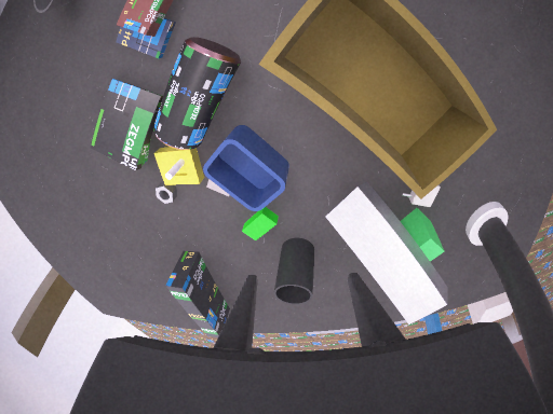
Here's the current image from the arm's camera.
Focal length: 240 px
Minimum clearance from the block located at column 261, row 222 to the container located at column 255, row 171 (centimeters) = 2.8
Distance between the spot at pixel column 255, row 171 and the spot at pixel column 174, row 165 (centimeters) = 11.2
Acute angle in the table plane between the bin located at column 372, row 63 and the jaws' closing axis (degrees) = 36
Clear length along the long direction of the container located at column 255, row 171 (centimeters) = 8.2
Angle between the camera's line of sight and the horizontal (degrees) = 51
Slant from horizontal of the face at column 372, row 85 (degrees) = 0
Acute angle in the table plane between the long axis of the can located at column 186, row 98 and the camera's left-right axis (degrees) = 59
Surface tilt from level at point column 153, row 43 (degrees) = 0
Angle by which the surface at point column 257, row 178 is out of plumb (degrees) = 89
